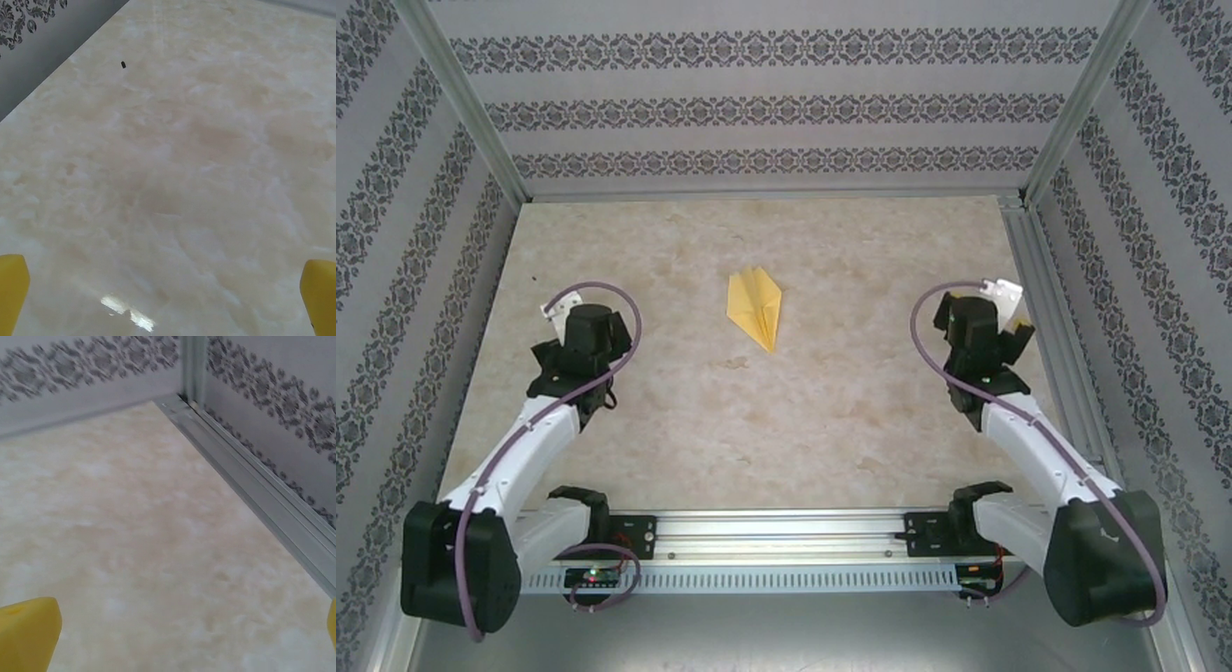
Operator: Would the aluminium rail at (271, 505) remain out ahead of the end effector after it moves 10 centimeters forward?
Robot: Yes.
Operator: how far left-right is the aluminium rail at (271, 505) relative to the hand
Give it in cm. Round it.
Robot: Right: 10 centimeters.
